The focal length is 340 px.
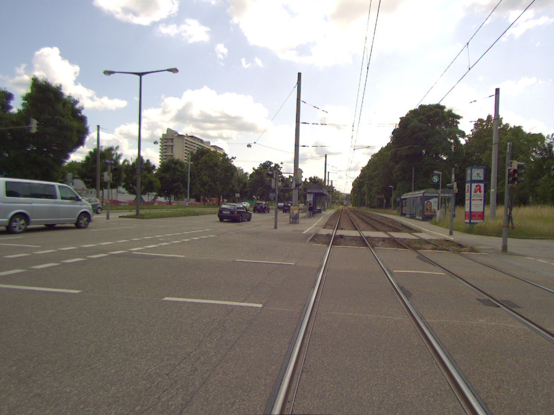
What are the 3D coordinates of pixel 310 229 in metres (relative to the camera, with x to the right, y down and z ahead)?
(1.81, 1.13, 18.10)

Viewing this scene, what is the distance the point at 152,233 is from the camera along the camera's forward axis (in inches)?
534

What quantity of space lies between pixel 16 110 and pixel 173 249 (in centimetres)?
3328

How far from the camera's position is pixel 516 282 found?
6.68 meters

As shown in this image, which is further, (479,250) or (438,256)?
(479,250)

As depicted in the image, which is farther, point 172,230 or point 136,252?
point 172,230

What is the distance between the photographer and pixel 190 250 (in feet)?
31.5

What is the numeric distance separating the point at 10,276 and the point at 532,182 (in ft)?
214

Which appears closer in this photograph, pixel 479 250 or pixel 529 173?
pixel 479 250

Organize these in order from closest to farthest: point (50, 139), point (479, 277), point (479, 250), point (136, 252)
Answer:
1. point (479, 277)
2. point (136, 252)
3. point (479, 250)
4. point (50, 139)

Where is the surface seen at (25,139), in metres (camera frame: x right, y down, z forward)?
(-22.15, -5.78, 31.64)

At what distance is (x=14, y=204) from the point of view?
12.9 m

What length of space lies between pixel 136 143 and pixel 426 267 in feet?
74.2

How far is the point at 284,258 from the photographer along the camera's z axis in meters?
8.77

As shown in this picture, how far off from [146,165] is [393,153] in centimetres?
4509

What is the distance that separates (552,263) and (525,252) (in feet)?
8.43

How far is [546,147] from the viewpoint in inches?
2089

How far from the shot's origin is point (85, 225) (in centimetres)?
1611

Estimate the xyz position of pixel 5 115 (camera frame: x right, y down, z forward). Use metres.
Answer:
(-23.11, -7.55, 30.62)

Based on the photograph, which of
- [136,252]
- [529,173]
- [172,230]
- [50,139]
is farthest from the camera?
[529,173]

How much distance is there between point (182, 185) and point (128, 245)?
220 ft

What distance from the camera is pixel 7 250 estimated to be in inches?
341

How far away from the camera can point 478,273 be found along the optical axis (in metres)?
7.45
